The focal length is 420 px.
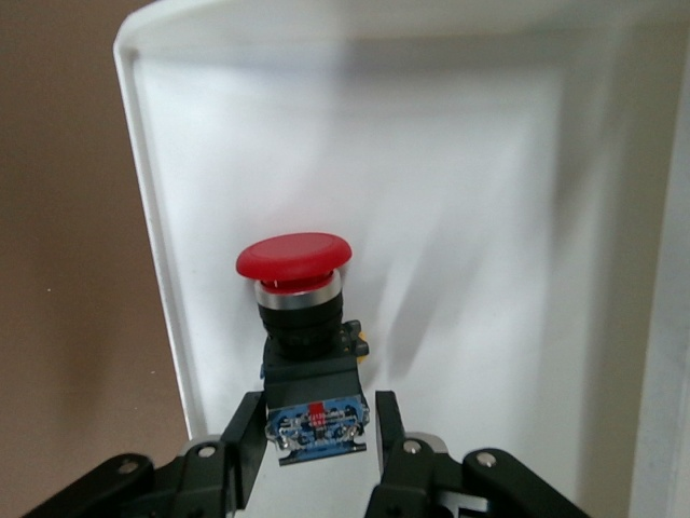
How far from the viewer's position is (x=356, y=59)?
146mm

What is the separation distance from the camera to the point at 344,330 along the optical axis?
14.9cm

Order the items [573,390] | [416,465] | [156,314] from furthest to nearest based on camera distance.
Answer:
[156,314], [573,390], [416,465]

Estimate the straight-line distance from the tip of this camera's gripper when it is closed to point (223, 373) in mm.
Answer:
47

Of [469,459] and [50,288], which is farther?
[50,288]

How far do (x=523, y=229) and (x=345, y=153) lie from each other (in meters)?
0.08

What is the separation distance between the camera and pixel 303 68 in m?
0.14

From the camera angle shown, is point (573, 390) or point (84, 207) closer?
point (573, 390)

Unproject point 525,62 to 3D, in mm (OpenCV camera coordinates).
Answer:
(66, -74, 153)

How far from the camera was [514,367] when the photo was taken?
19.4 cm

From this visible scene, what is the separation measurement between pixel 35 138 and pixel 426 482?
321 millimetres

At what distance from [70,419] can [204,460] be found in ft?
1.00

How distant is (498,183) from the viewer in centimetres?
16.5

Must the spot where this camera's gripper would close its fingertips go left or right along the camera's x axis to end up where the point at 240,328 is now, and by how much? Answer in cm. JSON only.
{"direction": "left", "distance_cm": 3.4}

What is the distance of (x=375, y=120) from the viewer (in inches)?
5.95

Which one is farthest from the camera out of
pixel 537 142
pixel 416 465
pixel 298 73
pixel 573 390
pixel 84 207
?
pixel 84 207

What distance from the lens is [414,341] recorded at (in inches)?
7.29

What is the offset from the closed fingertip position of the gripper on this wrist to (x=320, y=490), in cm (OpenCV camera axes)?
(-0.2, 4.8, 3.0)

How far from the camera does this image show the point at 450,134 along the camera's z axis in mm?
158

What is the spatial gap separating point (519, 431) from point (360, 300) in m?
0.11

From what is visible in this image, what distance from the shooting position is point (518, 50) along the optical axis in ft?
0.50

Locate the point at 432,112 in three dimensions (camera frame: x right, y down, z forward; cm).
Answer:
(3.2, -5.5, 15.5)

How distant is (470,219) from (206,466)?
127mm

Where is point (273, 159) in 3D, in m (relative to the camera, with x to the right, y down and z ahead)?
(-0.026, -0.036, 0.148)

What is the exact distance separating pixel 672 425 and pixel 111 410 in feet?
1.23

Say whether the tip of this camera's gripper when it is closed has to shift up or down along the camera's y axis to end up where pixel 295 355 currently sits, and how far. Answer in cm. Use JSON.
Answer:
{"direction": "up", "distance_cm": 2.7}

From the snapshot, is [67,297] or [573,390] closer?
[573,390]
